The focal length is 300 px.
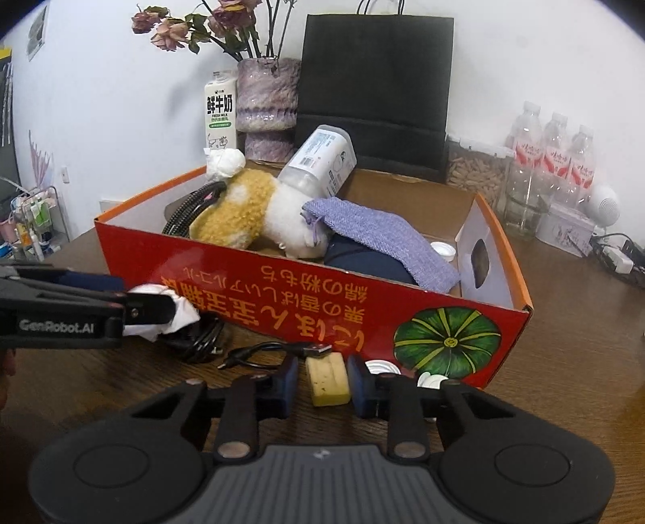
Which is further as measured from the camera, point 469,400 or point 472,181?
point 472,181

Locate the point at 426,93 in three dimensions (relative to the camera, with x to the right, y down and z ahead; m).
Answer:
(0.155, -0.298, 0.362)

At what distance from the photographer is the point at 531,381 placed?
176mm

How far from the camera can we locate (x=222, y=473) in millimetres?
47

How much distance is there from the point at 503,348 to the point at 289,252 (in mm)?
200

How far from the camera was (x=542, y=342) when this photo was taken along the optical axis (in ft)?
0.682

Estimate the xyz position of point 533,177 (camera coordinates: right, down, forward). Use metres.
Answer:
(0.344, -0.187, 0.377)

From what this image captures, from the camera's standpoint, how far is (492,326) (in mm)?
137

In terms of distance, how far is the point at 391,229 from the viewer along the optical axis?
0.248 metres

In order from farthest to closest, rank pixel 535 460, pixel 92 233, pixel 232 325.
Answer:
pixel 92 233 → pixel 232 325 → pixel 535 460

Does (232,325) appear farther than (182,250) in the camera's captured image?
Yes

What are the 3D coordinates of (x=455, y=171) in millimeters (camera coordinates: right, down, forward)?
(212, -192, 422)

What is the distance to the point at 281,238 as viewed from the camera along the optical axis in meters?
0.269

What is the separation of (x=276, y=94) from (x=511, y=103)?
1.426 feet

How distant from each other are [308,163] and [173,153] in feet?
2.227

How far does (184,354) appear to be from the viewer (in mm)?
174

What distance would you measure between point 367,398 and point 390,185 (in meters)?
0.292

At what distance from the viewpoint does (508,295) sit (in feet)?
0.508

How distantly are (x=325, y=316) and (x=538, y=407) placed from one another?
0.162 m

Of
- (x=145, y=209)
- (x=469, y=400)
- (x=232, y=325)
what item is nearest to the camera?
(x=469, y=400)

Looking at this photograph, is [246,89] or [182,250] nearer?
[182,250]

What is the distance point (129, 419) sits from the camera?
58 millimetres

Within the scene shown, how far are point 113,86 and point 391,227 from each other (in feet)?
3.587
